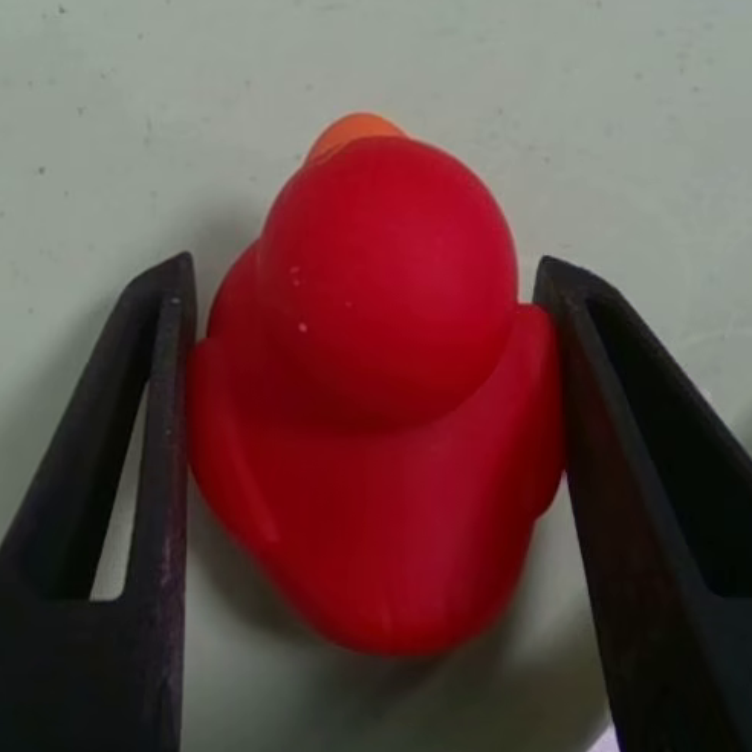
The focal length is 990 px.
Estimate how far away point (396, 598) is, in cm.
10.1
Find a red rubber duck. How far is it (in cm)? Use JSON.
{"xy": [375, 387], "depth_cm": 9.3}
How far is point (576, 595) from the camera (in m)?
0.12
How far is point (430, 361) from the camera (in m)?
0.09
